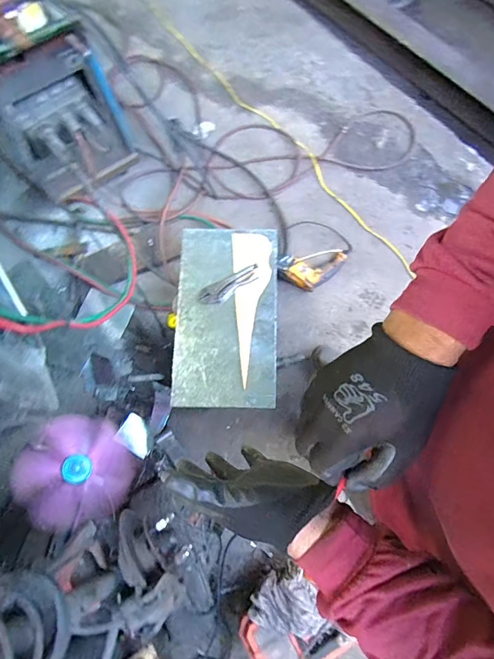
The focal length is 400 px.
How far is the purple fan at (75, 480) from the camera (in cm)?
115.0
